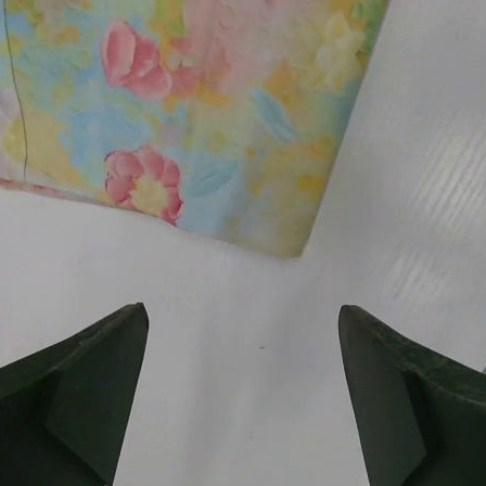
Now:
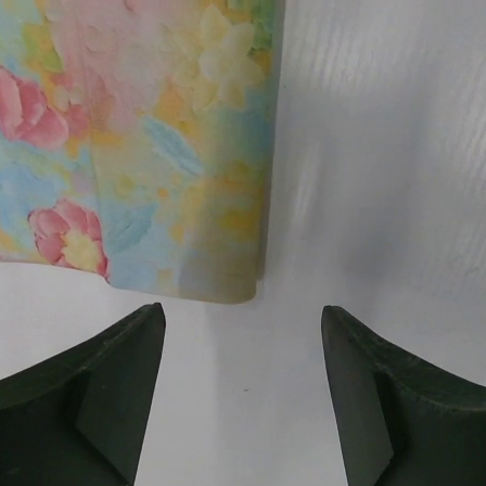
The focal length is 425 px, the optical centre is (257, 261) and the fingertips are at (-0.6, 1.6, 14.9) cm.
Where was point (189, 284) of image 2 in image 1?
[252, 234]
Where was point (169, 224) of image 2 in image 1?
[249, 178]
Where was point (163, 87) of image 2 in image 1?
[277, 65]
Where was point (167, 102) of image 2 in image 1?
[277, 78]
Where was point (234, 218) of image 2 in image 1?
[309, 182]
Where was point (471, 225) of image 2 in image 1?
[483, 219]
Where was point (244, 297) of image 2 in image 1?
[296, 253]
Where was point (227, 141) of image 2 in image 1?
[320, 117]
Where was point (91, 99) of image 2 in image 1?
[210, 63]
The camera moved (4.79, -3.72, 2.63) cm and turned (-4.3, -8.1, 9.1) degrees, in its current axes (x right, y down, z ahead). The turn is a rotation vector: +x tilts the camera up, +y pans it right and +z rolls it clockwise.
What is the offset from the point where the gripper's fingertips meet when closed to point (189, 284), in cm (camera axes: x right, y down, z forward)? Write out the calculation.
Match in image 1: (252, 234)
Lens distortion: small
With the camera's turn undone = (252, 234) rotated by (4.3, 8.1, -9.1) degrees = (306, 198)
Disparity in x = 306 − 189 = 117 px
Pixels from centre = 306 − 257 = 49 px
Depth = (focal length × move right − pixels from centre × move ahead) / disparity = (425 × 4.79 − 49 × 2.63) / 117 = (2035.75 − 128.87) / 117 = 1906.88 / 117 = 16.3 cm
Right of the camera = (x − centre x) × depth / focal length = (189 − 257) × 16.3 / 425 = -2.6 cm
Down from the camera = (y − centre y) × depth / focal length = (284 − 261) × 16.3 / 425 = 0.9 cm
From the fingertips = (right, down, depth) − fingertips = (-2.6, 0.9, 16.3) − (-0.6, 1.6, 14.9) = (-2.0, -0.7, 1.4) cm
If I closed now, would that point be between the fingertips? maybe
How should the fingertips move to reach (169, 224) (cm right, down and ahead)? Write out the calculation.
Match in image 1: (249, 178)
Lens distortion: small
With the camera's turn undone = (249, 178) rotated by (4.3, 8.1, -9.1) degrees = (294, 141)
Disparity in x = 294 − 169 = 125 px
Pixels from centre = 294 − 257 = 37 px
Depth = (focal length × move right − pixels from centre × move ahead) / disparity = (425 × 4.79 − 37 × 2.63) / 125 = (2035.75 − 97.31) / 125 = 1938.44 / 125 = 15.5 cm
Right of the camera = (x − centre x) × depth / focal length = (169 − 257) × 15.5 / 425 = -3.2 cm
Down from the camera = (y − centre y) × depth / focal length = (224 − 261) × 15.5 / 425 = -1.3 cm
From the fingertips = (right, down, depth) − fingertips = (-3.2, -1.3, 15.5) − (-0.6, 1.6, 14.9) = (-2.6, -2.9, 0.6) cm
If I closed now, would that point be between the fingertips? no
